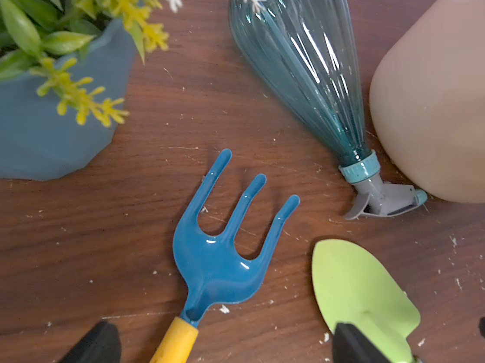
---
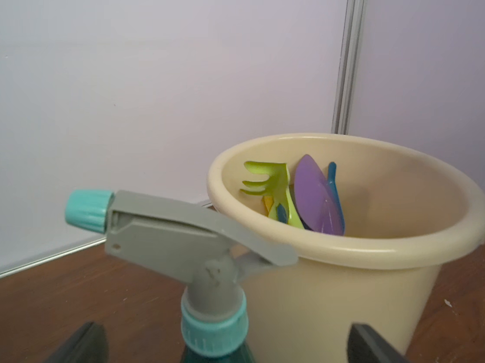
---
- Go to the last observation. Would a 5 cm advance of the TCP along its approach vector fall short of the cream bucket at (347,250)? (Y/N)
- Y
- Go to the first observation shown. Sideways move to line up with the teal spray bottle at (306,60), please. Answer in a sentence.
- The arm's lateral step to align the jaws with the teal spray bottle at (306,60) is 6.6 cm right.
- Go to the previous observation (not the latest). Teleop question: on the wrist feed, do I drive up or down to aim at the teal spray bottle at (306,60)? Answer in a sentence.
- As shown by the wrist cam, the gripper reaches the teal spray bottle at (306,60) in aim by moving up.
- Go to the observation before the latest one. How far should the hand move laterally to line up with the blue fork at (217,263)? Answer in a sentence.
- The left/right displacement of the blue fork at (217,263) relative to the tool tip is 0.3 cm left.
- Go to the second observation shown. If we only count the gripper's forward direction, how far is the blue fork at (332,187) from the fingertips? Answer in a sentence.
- Along the tool axis, the blue fork at (332,187) sits beyond the tool tip by 21.9 cm.
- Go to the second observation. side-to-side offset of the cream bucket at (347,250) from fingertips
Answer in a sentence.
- The side-to-side move that centers the gripper on the cream bucket at (347,250) is 7.2 cm right.
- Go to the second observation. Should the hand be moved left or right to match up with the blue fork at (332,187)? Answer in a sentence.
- To bring the tool in line with the blue fork at (332,187), nudge it right.
